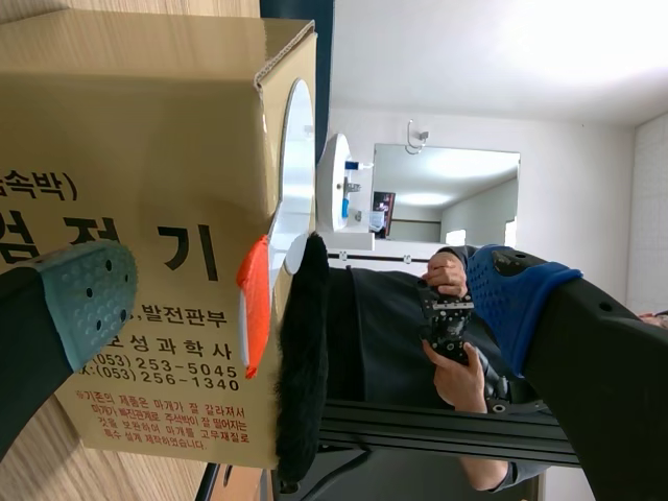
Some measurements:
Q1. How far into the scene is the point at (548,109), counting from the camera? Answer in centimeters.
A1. 231.7 centimeters.

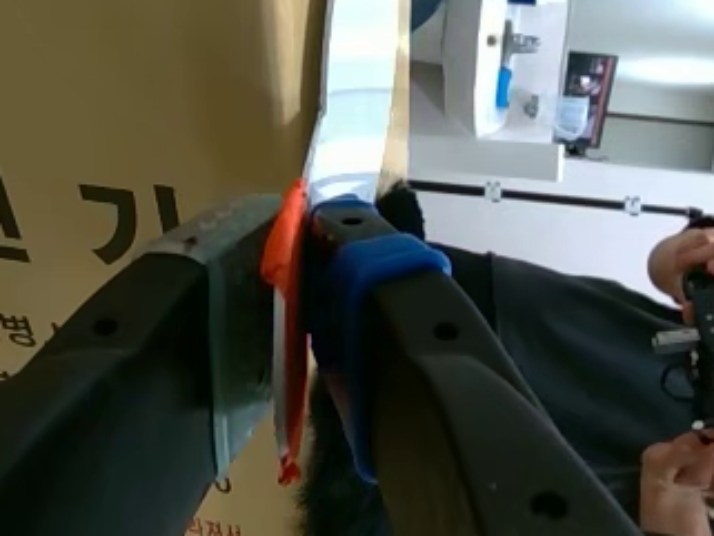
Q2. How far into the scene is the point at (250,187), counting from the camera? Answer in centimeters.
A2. 12.2 centimeters.

